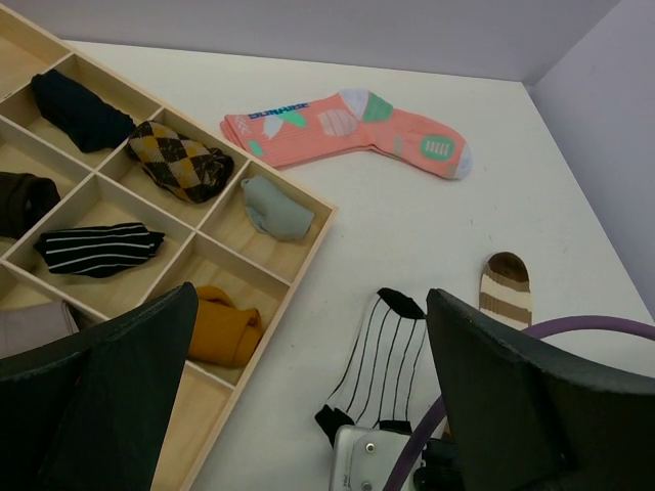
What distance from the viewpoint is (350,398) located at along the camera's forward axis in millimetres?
419

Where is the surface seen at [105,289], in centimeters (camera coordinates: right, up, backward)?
(-20.7, -3.9, -37.4)

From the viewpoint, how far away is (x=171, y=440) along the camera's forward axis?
1.137 ft

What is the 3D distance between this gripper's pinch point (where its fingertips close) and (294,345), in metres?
0.29

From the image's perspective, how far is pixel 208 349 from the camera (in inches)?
13.88

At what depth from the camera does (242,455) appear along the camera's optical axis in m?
0.36

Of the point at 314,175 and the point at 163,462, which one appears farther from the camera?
the point at 314,175

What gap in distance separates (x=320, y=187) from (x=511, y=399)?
17.92 inches

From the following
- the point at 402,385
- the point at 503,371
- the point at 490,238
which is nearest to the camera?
the point at 503,371

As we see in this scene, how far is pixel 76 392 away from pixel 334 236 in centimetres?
42.4

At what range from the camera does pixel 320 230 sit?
0.47m

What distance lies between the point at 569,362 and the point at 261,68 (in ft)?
1.92

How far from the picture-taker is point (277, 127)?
51.8 cm

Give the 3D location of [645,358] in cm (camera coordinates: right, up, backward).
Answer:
(48.3, -16.7, -59.9)

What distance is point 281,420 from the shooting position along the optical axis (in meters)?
0.39

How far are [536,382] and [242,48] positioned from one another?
0.60 m

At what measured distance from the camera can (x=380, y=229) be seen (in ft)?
1.73

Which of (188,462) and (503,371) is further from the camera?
(188,462)

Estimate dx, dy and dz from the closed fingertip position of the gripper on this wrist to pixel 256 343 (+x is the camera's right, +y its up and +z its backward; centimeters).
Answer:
(-5.7, -6.9, -21.4)

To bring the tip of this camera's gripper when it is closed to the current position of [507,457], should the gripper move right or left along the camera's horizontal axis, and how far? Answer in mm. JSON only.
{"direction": "right", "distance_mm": 43}

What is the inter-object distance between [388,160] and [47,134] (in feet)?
1.37

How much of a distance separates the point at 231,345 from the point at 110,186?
19.4 cm

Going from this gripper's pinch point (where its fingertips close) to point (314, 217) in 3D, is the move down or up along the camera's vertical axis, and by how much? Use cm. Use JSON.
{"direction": "up", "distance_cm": 5.3}

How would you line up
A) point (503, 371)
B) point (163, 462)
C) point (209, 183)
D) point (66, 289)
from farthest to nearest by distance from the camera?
point (209, 183) > point (66, 289) > point (163, 462) > point (503, 371)

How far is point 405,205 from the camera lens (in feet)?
1.84

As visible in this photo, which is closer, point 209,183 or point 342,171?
point 209,183

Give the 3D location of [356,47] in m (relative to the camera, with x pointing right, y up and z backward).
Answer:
(0.048, 0.311, -0.617)
